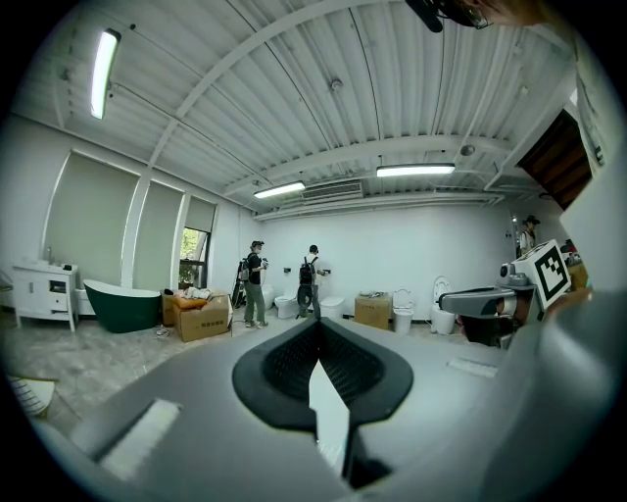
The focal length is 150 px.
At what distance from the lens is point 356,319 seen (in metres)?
2.237

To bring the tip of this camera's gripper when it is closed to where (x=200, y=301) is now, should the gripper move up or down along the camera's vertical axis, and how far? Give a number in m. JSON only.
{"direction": "down", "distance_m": 0.653}

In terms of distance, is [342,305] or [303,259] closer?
[342,305]

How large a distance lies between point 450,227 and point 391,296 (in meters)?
1.940

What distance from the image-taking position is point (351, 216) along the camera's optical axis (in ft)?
10.774

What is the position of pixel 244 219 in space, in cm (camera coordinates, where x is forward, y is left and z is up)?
(366.3, 187.8, 82.3)

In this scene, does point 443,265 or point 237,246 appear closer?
point 443,265

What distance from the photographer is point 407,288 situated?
98.27 inches

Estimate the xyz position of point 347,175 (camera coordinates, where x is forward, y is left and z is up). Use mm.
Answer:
(2416, -560, 1305)

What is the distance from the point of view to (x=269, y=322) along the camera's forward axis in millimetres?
2625

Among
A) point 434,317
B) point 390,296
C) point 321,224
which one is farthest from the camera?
point 321,224

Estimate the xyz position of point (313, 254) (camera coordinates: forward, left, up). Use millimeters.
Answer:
(3092, 50, -90)

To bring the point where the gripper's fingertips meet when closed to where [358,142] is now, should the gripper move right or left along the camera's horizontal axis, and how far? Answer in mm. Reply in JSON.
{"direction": "right", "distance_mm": 577}

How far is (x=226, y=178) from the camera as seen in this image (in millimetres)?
2550

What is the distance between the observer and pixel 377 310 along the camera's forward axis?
2.134m

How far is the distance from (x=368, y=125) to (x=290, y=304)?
3.235 metres

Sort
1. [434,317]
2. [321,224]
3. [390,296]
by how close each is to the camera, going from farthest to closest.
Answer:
[321,224], [390,296], [434,317]

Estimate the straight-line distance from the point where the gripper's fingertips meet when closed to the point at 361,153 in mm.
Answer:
2178

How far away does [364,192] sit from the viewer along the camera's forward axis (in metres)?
3.120

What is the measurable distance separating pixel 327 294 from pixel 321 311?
73.2 centimetres

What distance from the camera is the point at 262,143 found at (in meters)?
1.749

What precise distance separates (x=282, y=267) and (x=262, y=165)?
242.3 cm

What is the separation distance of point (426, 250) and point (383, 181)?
5.391ft

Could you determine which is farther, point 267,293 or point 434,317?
point 267,293

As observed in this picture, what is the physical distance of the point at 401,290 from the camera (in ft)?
8.230

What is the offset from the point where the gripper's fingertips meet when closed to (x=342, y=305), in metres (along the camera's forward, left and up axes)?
(2.631, -0.514, -1.017)

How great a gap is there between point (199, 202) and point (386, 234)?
4.112 m
